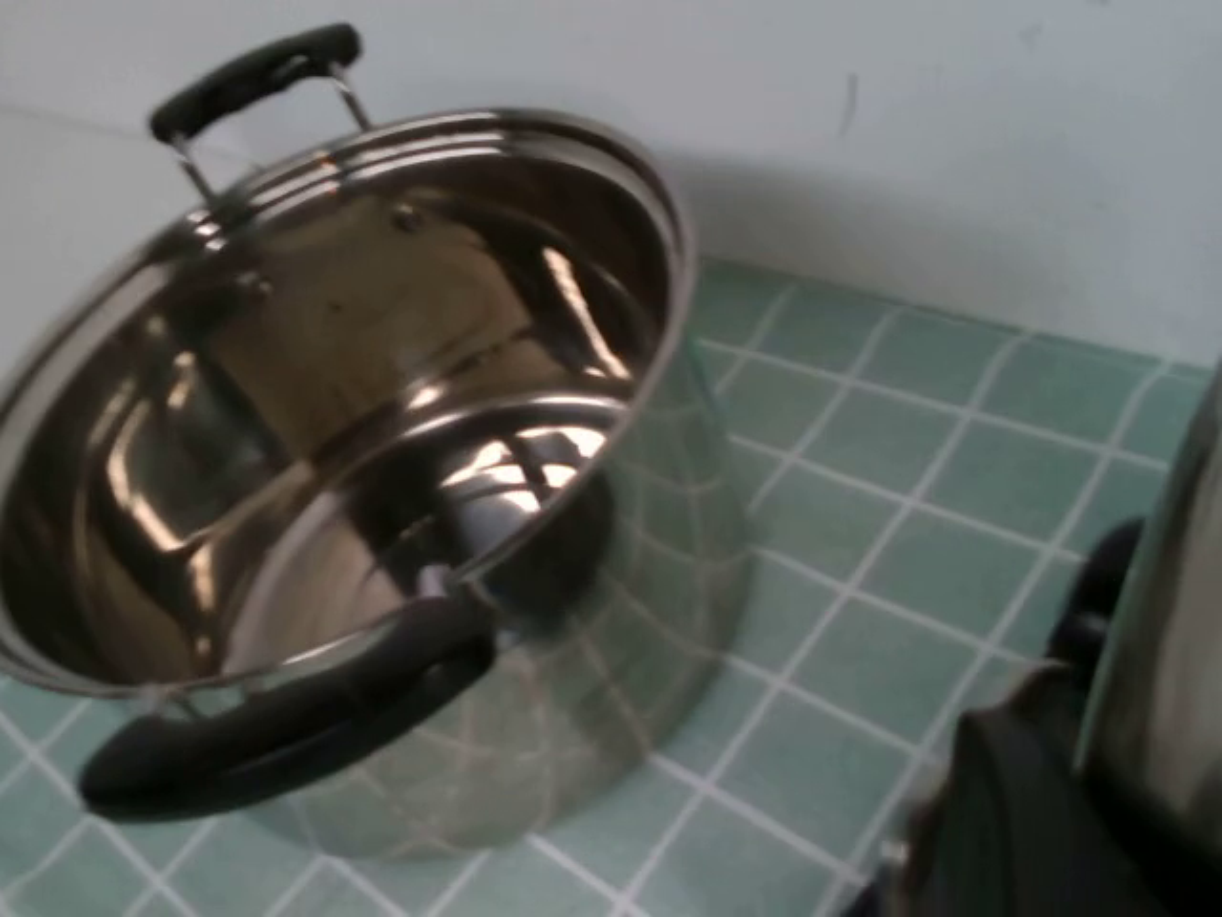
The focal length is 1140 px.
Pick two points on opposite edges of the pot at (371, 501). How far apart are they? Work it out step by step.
True span ≈ 23.9 cm
Edges: (374, 128), (374, 853)
Apparent span = 853 − 128 = 725 px
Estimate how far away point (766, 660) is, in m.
0.362
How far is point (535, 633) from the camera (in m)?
0.274
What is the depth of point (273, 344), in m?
0.427
